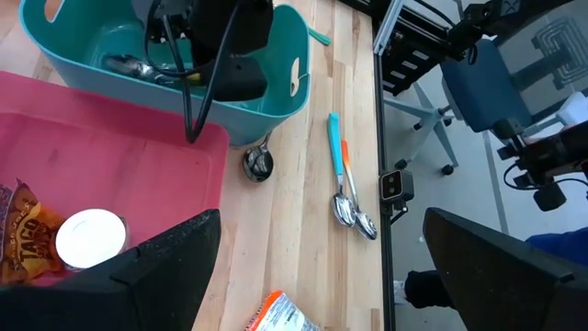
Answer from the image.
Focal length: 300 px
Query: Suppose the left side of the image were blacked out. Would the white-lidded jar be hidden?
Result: yes
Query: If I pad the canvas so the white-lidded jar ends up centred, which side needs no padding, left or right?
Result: right
